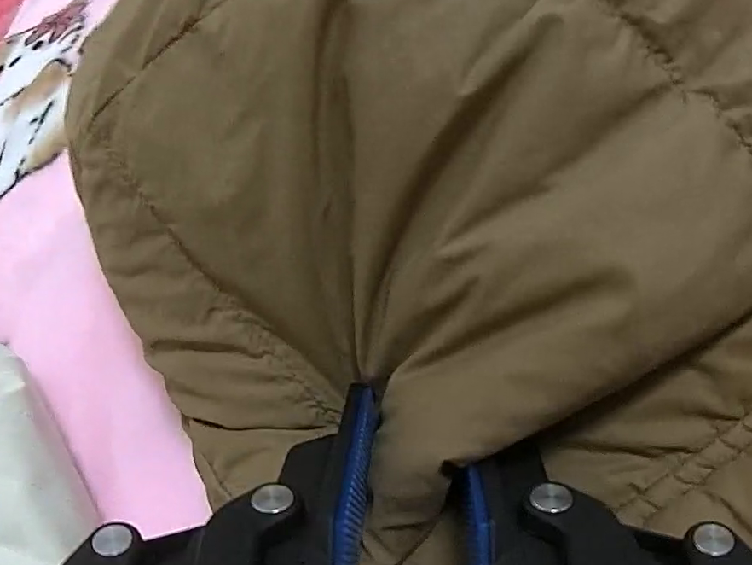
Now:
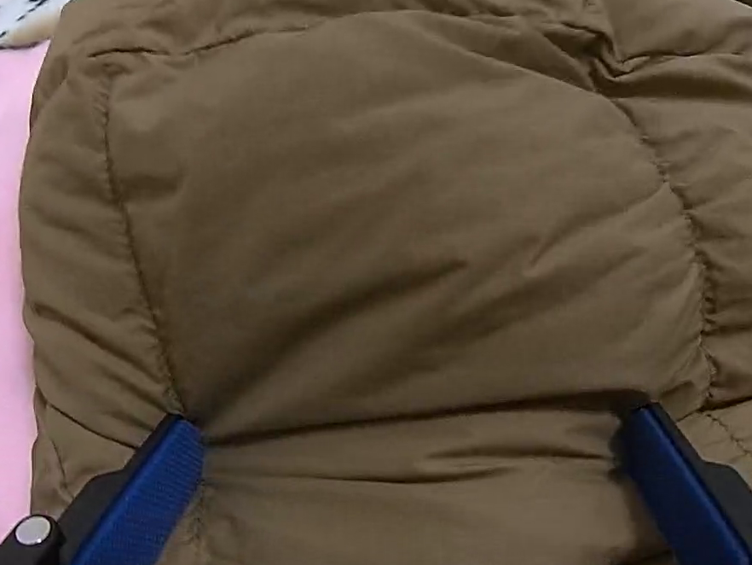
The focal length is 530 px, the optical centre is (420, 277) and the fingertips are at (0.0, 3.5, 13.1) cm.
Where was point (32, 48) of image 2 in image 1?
[55, 160]
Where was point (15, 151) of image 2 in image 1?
[82, 246]
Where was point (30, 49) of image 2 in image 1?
[53, 162]
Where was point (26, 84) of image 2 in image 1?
[64, 191]
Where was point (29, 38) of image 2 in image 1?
[48, 154]
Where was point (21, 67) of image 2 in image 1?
[52, 180]
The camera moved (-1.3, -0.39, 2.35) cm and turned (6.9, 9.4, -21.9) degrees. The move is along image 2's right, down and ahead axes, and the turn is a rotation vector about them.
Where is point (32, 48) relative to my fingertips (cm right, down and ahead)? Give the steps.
Match in image 1: (55, 160)
Lens distortion: too large to triangulate
Depth by eye: about 19.7 cm
Right of the camera: about -19.9 cm
Down from the camera: about -11.8 cm
Offset = (right, down, depth) - fingertips = (-19.9, -11.8, 19.7) - (0.0, 3.5, 13.1) = (-19.9, -15.3, 6.6) cm
Between the fingers? no
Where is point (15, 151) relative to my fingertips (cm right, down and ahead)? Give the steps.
Match in image 1: (82, 246)
Lens distortion: too large to triangulate
Depth by eye: about 16.1 cm
Right of the camera: about -16.2 cm
Down from the camera: about -5.1 cm
Offset = (right, down, depth) - fingertips = (-16.2, -5.1, 16.1) - (0.0, 3.5, 13.1) = (-16.2, -8.6, 3.0) cm
Between the fingers? no
